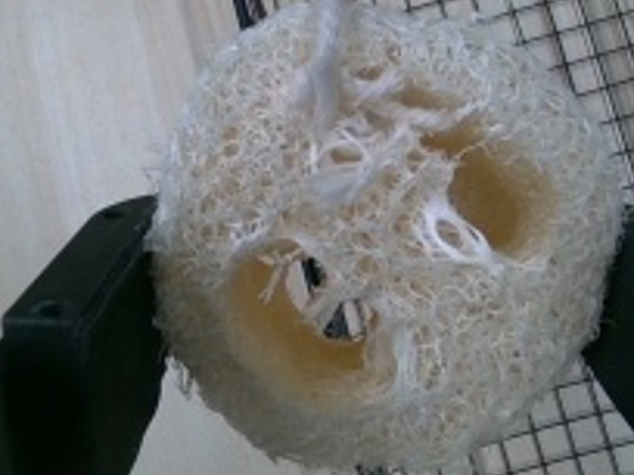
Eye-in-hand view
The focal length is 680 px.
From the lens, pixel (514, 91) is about 6.9 centimeters away.
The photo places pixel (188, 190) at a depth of 7.2 centimeters.
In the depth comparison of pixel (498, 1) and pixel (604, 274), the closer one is pixel (604, 274).
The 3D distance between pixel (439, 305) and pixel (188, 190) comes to 2.9 centimeters.
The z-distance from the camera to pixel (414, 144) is 7.0 centimeters.
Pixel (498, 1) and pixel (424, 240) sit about 22.0 centimeters from each other.
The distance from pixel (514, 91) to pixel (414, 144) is 1.2 centimeters.
